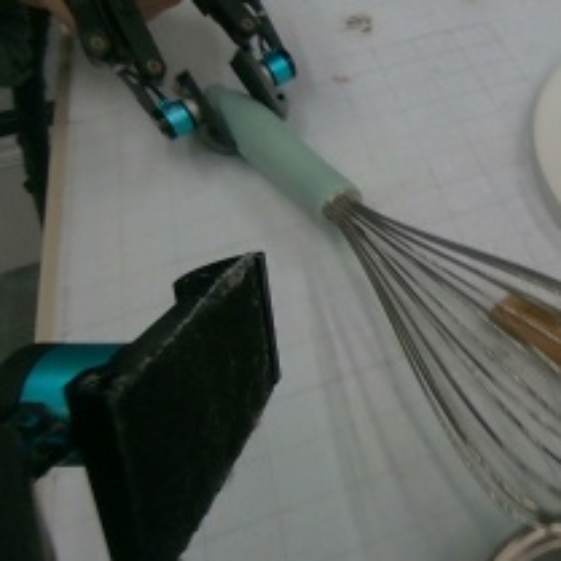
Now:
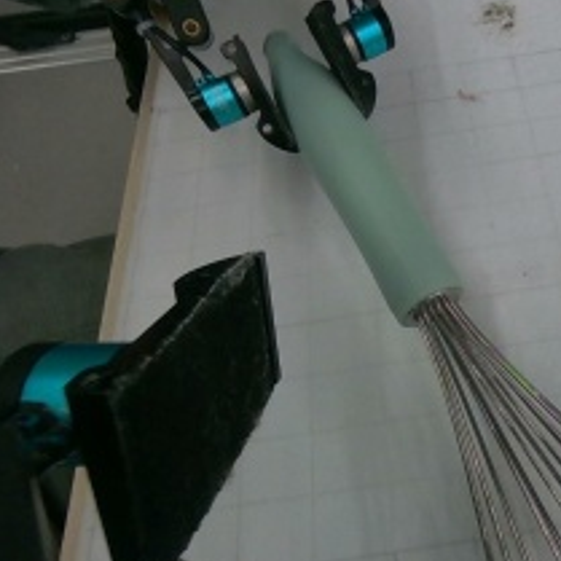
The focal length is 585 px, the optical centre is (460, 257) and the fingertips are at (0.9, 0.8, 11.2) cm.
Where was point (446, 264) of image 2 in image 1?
[342, 177]
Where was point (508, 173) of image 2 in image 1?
[380, 124]
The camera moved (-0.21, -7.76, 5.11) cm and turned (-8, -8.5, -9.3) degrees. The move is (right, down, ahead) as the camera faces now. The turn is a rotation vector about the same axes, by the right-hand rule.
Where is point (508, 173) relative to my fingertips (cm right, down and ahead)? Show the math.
Same point in image 1: (380, 124)
Lens distortion: small
Without the rotation = (380, 124) rotated by (8, 8.5, 9.3) degrees = (496, 31)
Shift in y = 31 - 173 = -142 px
Pixels from centre = 31 - 257 = -226 px
Depth = (focal length * move down - pixels from centre * move ahead) / shift = (585 * (-7.76) - (-226) * 5.11) / (-142) = (-4539.6 - (-1154.86)) / (-142) = -3384.74 / (-142) = 23.8 cm
Right of the camera = (x - centre x) * depth / focal length = (508 - 460) * 23.8 / 585 = 2.0 cm
Down from the camera = (y - centre y) * depth / focal length = (173 - 257) * 23.8 / 585 = -3.4 cm
From the fingertips = (right, down, depth) - fingertips = (2.0, -3.4, 23.8) - (0.9, 0.8, 11.2) = (1.1, -4.2, 12.6) cm
Would closing now pinch that exact spot? no
